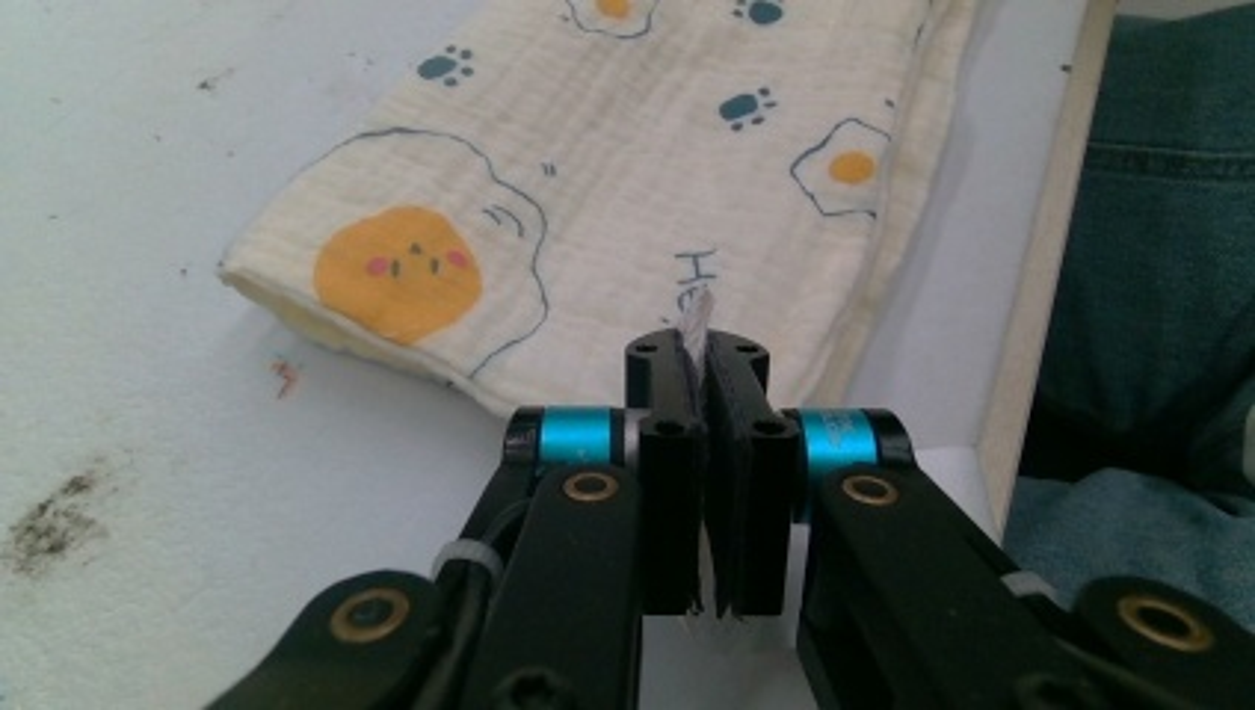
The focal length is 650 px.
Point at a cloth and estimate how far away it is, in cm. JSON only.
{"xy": [628, 155], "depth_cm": 17.6}
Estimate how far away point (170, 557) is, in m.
0.134
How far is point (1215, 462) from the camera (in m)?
0.246
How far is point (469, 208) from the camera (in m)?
0.159
